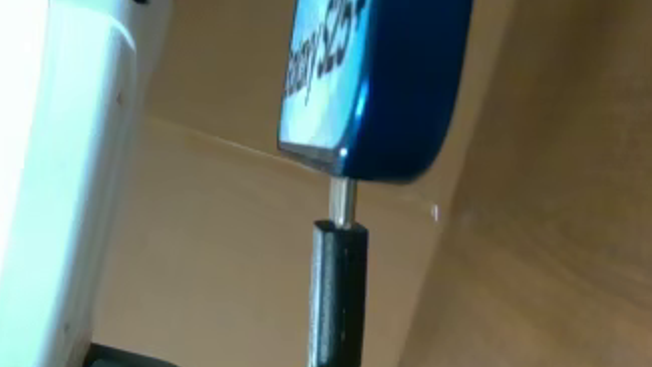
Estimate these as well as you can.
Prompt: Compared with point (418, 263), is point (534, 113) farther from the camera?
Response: No.

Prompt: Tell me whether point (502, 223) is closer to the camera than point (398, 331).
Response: Yes.

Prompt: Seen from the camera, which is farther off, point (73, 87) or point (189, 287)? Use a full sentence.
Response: From the camera's viewpoint, the farther of point (73, 87) and point (189, 287) is point (189, 287).

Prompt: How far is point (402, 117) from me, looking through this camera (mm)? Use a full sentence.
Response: The camera is separated from point (402, 117) by 49 mm.

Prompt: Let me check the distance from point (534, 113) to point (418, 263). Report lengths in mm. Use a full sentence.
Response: The distance from point (534, 113) to point (418, 263) is 310 mm.

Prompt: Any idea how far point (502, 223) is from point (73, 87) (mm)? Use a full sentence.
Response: Taking depth into account, point (502, 223) and point (73, 87) are 554 mm apart.

